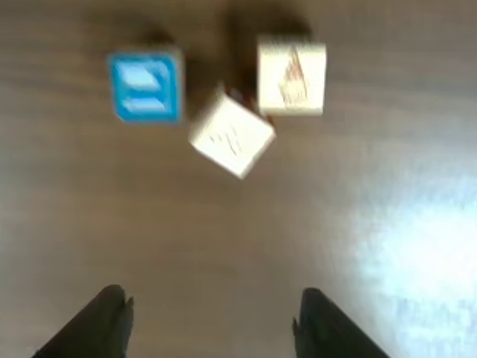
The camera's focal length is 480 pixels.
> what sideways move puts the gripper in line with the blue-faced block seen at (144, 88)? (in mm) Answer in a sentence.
Centering the tool tip on the blue-faced block seen at (144, 88) calls for a sideways translation of 32 mm left.
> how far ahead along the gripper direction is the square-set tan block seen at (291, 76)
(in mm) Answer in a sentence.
The forward distance from the fingertips along the gripper's axis to the square-set tan block seen at (291, 76) is 145 mm.
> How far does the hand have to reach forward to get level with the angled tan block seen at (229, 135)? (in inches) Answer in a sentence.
Along the tool axis, the angled tan block seen at (229, 135) sits beyond the tool tip by 5.7 in.
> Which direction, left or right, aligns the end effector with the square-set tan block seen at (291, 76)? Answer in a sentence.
For alignment with the square-set tan block seen at (291, 76), the direction of travel is right.
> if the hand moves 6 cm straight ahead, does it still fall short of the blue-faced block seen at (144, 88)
yes
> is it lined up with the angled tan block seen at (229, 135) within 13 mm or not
no
